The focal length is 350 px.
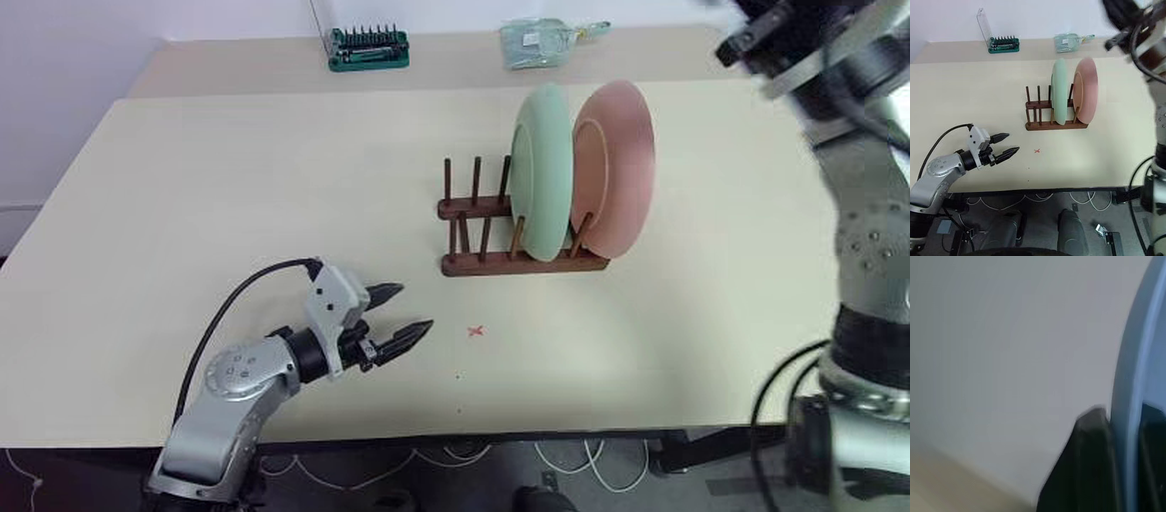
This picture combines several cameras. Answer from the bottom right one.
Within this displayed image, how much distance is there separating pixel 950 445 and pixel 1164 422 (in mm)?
885

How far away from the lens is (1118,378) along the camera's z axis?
0.079m

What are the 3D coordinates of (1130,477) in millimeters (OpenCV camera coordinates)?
(19, 19, 69)

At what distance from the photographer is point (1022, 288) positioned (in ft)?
2.732

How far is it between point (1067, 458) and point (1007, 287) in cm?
81.5

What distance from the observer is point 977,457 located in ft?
2.913

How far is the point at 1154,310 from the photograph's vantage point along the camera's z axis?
73mm

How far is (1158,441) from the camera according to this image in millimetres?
66

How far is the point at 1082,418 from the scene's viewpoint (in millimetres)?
76

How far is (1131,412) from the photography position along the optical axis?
7.0 centimetres

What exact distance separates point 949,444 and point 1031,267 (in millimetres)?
481

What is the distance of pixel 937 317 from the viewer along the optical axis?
2.900 feet

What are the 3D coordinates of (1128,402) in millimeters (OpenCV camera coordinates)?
(19, 4, 71)

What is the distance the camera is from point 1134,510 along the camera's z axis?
6.8 centimetres

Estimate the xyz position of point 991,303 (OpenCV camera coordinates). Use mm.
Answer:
(-110, -192, 853)
